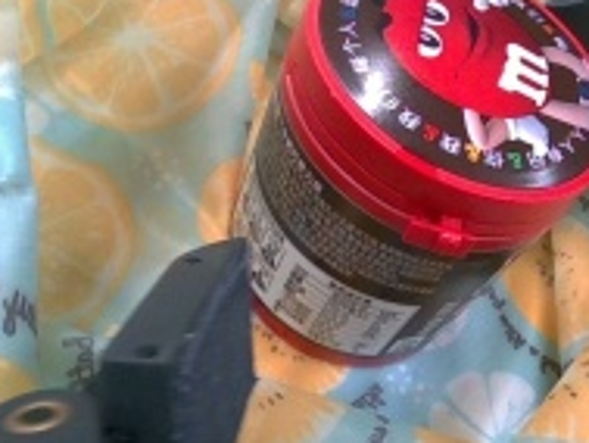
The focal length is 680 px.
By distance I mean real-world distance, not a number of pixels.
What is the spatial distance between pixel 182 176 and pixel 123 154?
0.049 ft

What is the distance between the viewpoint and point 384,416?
0.158 m

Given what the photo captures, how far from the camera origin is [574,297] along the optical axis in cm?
18.0

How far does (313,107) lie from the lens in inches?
4.71

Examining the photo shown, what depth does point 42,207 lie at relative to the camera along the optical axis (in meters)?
0.160

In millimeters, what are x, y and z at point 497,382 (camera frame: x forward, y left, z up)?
(174, -54, -43)

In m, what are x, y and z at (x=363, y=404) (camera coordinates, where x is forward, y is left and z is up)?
(0.159, -0.017, -0.044)

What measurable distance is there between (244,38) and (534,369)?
0.393ft

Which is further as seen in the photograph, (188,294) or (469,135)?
(469,135)

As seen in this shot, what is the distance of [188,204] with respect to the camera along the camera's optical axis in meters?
0.170

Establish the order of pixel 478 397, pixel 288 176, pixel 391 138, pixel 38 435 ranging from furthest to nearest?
pixel 478 397 → pixel 288 176 → pixel 391 138 → pixel 38 435

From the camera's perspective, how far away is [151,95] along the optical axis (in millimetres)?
179

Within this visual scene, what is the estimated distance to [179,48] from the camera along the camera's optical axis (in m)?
0.183

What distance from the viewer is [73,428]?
0.217ft

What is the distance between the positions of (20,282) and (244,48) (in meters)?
0.107

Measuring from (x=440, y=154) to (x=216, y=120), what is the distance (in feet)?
0.272

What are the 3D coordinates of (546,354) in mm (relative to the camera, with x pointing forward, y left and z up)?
(184, -72, -38)

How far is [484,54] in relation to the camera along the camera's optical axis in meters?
0.125

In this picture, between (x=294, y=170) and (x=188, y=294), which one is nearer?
(x=188, y=294)

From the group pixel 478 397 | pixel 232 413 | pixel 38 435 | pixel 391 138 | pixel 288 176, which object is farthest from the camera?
pixel 478 397

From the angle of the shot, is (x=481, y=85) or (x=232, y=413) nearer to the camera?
(x=232, y=413)

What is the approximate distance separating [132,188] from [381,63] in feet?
0.248

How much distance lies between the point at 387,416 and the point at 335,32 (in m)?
0.089
